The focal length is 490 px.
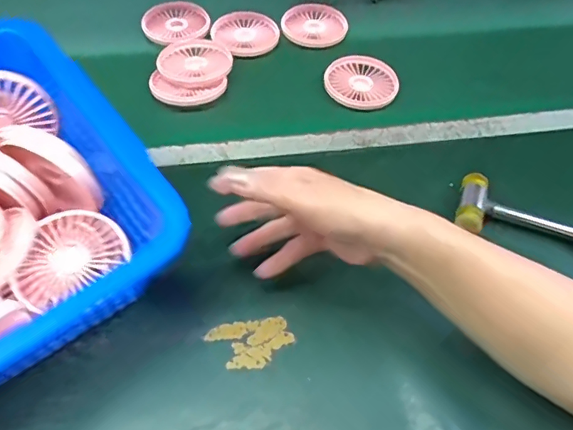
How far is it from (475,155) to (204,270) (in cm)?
31.7

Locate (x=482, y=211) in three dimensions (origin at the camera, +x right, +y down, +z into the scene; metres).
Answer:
(0.179, -0.003, 0.450)

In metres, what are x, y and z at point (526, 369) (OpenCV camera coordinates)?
(0.163, 0.105, 0.332)

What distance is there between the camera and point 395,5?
738 mm

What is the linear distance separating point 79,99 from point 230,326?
0.723 feet

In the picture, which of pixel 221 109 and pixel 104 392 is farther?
pixel 221 109

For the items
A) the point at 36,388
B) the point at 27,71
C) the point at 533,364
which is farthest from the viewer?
the point at 27,71

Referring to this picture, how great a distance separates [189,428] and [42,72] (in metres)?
0.31

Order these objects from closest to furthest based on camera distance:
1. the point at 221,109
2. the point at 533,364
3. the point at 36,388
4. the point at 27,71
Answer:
the point at 533,364, the point at 36,388, the point at 27,71, the point at 221,109

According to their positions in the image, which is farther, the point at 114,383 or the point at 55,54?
the point at 55,54

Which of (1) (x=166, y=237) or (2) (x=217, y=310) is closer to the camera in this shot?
(1) (x=166, y=237)

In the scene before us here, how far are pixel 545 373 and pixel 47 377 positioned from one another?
35.9 centimetres

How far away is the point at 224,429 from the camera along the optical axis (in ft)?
1.18

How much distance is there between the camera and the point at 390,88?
590 mm

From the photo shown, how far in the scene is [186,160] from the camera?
1.680ft

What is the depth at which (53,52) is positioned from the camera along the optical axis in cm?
41.6

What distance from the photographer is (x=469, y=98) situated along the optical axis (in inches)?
28.68

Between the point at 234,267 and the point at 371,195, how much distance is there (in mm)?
152

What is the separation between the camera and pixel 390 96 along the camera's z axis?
0.58 metres

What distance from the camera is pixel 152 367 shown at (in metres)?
0.39

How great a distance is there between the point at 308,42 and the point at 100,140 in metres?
0.36

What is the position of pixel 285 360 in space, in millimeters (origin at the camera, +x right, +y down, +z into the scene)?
(-1, 115, 390)

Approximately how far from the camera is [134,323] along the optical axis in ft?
1.33
